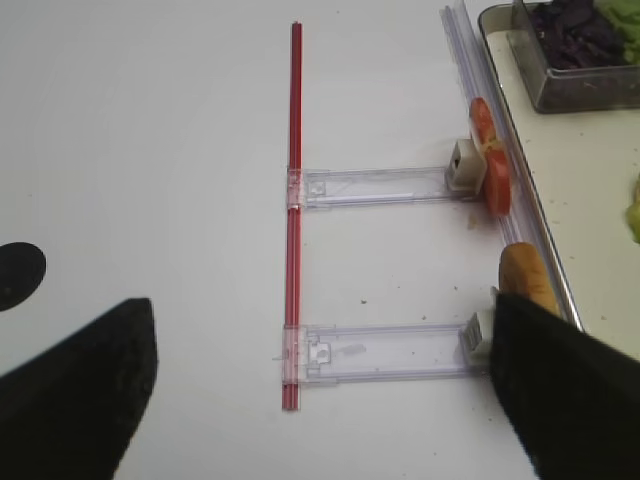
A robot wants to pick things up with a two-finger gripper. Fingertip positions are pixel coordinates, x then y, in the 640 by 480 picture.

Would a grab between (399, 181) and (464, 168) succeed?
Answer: No

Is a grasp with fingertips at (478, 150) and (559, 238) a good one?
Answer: No

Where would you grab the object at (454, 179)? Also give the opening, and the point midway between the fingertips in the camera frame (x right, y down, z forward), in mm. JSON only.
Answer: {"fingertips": [[439, 154], [514, 178]], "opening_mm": 57, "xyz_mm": [117, -39, 372]}

